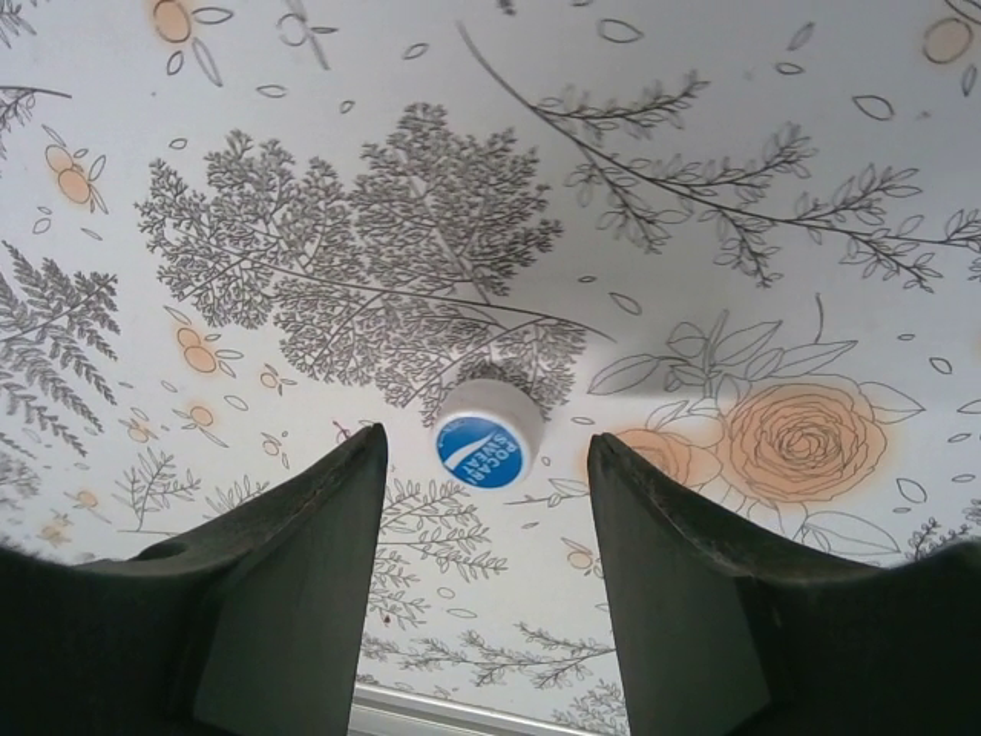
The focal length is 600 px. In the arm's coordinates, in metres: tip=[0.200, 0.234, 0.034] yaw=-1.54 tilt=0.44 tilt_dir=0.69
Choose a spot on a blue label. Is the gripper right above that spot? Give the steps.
Blue label: at (483, 445)
Going straight down, the gripper lands at: (498, 419)
Gap right in the picture: about -0.003 m
Gap up in the picture: about -0.008 m
Picture right, in the arm's axes = (cos(yaw), sin(yaw)) = (cos(-1.54), sin(-1.54)) = (0.031, -1.000)
Picture up, in the arm's axes = (-sin(yaw), cos(yaw)) = (1.000, 0.031)
Move = gap right * picture right + gap up * picture up = -0.003 * (0.031, -1.000) + (-0.008) * (1.000, 0.031) = (-0.008, 0.003) m
Goal = tip + move = (0.200, 0.234) + (-0.008, 0.003) = (0.192, 0.237) m
Length of the move = sqrt((-0.008)^2 + 0.003^2) = 0.009 m
Lined up (within 0.02 m)? 0.009 < 0.02, so yes
